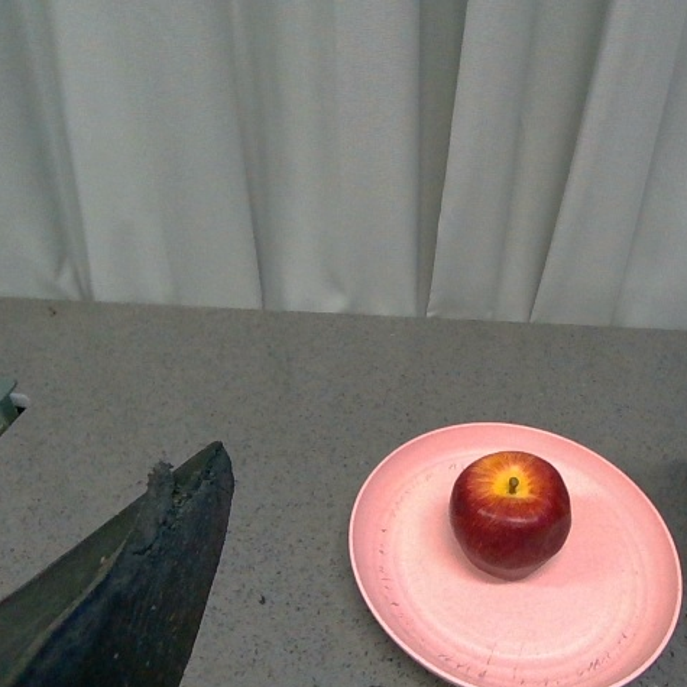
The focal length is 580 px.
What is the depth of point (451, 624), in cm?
36.5
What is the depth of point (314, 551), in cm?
41.4
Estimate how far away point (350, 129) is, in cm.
58.5
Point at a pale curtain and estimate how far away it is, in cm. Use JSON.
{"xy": [414, 145], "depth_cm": 59.7}
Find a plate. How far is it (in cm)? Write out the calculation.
Position in the image: (616, 593)
Edges: (350, 558), (679, 558)
Size in the image = 679 - 350 = 329 px
Actual size: about 22.1 cm
Distance from the camera = focal length * actual size / size in the image = 580 * 22.1 / 329 = 39.0 cm
